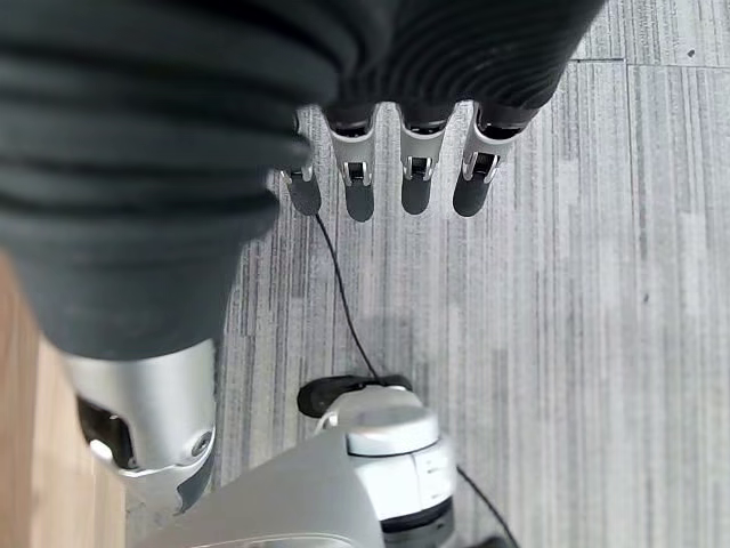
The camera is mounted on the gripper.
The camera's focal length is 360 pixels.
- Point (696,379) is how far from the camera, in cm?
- 55.5 cm
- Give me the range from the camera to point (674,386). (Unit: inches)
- 21.9 in
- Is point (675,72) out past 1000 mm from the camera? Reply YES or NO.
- NO
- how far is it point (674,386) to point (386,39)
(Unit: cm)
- 73.1 cm
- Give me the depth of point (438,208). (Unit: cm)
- 59.9 cm
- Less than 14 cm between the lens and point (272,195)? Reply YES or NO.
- YES
